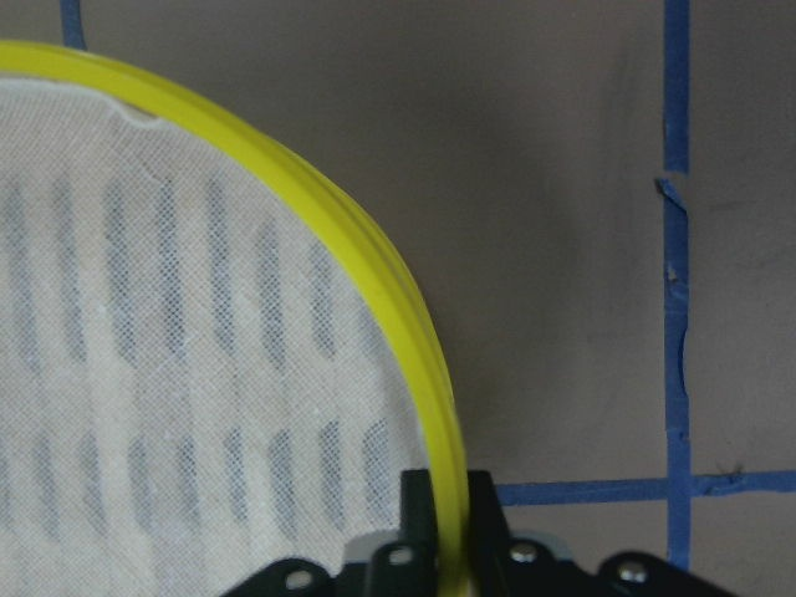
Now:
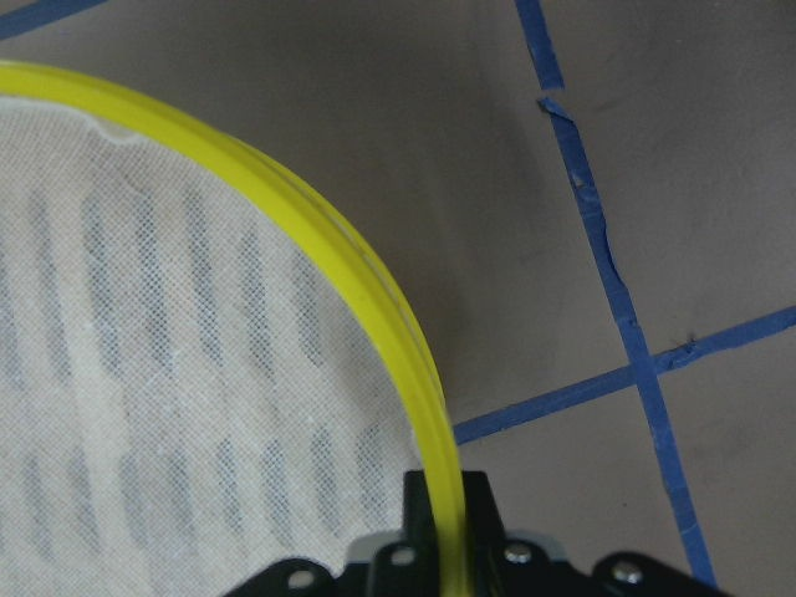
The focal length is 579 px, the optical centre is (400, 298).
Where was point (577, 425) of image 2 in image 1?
[593, 524]
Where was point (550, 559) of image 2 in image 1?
on the gripper
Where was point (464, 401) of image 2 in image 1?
[485, 464]
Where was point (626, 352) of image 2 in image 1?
[666, 464]
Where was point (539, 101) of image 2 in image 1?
[657, 180]
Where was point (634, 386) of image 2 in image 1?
[665, 501]
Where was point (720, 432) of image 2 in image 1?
[738, 574]
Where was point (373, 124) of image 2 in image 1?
[479, 154]
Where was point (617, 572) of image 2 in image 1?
on the gripper
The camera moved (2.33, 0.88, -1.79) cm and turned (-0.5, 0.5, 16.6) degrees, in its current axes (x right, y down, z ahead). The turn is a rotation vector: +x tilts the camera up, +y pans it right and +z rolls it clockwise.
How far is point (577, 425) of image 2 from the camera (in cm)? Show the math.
In image 1: (593, 524)
Lens distortion: small
Without the rotation = (593, 524) rotated by (0.5, -0.5, -16.6) degrees = (642, 454)
Disparity in x = 642 - 577 = 65 px
Pixels from centre = 642 - 400 = 242 px
Depth = (focal length * move right - pixels from centre * move ahead) / disparity = (579 * 2.33 - 242 * (-1.79)) / 65 = (1349.07 - (-433.18)) / 65 = 1782.25 / 65 = 27.4 cm
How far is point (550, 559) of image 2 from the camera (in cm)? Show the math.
In image 1: it moves with the camera, so can't triangulate
Depth: about 11.2 cm
